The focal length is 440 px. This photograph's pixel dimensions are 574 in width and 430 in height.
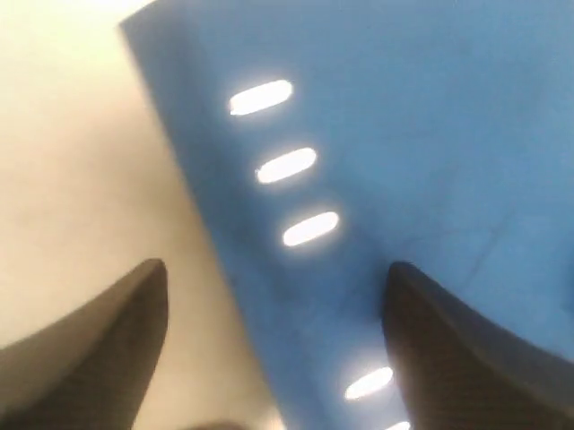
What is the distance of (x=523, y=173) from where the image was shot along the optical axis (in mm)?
133

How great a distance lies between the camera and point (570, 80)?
0.13 metres

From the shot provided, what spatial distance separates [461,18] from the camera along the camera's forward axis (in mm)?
123

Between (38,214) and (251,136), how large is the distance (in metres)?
0.07

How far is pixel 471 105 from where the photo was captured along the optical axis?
12.8 cm

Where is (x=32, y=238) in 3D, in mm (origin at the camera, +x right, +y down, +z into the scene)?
(-78, 13, 137)

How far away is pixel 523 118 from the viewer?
13.1 cm

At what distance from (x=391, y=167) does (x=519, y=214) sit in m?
0.04

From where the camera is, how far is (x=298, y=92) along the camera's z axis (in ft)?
0.39

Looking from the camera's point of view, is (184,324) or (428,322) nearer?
(428,322)

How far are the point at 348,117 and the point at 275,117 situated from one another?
20 millimetres

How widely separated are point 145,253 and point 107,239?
0.54 inches

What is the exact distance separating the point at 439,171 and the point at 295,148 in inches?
1.69

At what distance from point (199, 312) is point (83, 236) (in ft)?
0.16

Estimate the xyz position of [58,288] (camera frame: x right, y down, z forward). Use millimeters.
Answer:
(-70, 29, 137)

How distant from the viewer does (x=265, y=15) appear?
11.6cm

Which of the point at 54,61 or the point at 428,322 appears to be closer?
the point at 428,322

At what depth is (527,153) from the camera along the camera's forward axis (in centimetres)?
13.2

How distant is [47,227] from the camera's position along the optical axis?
14.2 cm

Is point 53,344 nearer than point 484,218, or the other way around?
point 53,344

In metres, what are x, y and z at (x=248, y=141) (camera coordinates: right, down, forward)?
(-0.010, -0.015, 0.121)
